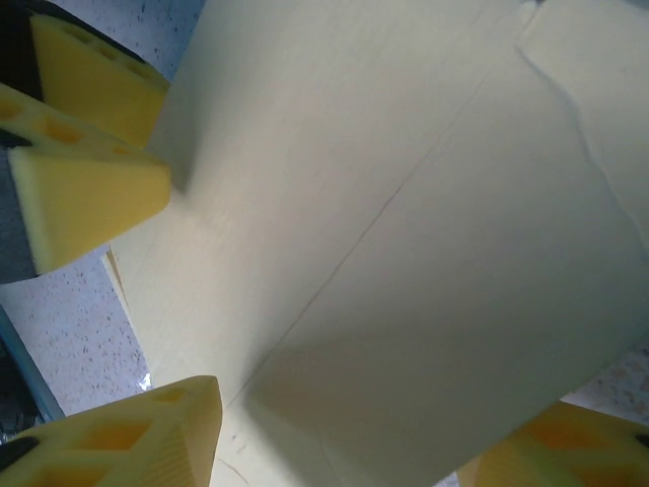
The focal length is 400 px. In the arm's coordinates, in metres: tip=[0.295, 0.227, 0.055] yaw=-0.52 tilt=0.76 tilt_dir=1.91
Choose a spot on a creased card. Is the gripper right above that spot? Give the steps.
Creased card: at (406, 232)
Where the gripper would land: (336, 392)
Offset right in the image ≈ 0.018 m
Offset up in the image ≈ 0.038 m
Image right, in the arm's axes = (cos(yaw), sin(yaw)) = (cos(-0.52), sin(-0.52)) = (0.868, -0.497)
Image up, in the arm's axes = (-sin(yaw), cos(yaw)) = (0.497, 0.868)
Move = offset right * image right + offset up * image up = 0.018 * (0.868, -0.497) + 0.038 * (0.497, 0.868) = (0.035, 0.024) m
Target = tip + move = (0.295, 0.227) + (0.035, 0.024) = (0.330, 0.251) m
Distance to move = sqrt(0.035^2 + 0.024^2) = 0.042 m
Lined up (within 0.02 m)? 0.042 >= 0.02, so no
